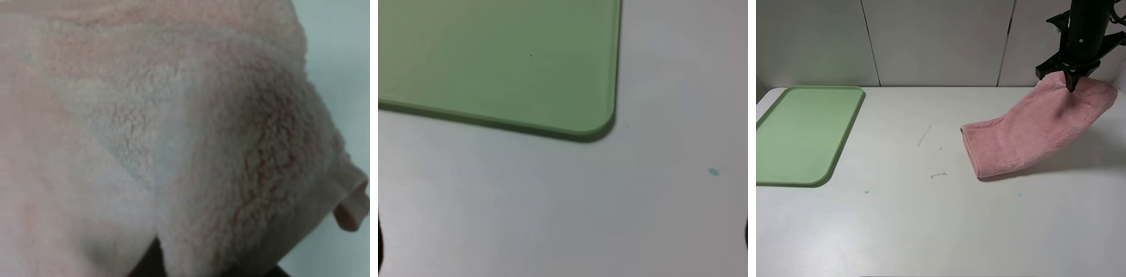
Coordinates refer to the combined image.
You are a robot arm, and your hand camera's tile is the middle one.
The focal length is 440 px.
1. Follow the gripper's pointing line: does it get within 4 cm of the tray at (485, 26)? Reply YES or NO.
NO
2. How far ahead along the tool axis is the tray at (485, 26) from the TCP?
35.8 cm
